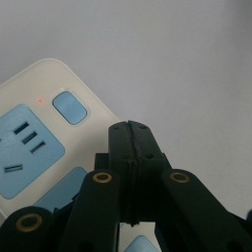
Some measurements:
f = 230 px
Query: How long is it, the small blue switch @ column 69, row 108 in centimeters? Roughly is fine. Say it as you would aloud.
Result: two centimetres
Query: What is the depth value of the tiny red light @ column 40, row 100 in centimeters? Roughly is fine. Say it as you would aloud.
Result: twelve centimetres
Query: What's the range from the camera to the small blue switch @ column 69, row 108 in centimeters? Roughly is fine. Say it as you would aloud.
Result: twelve centimetres
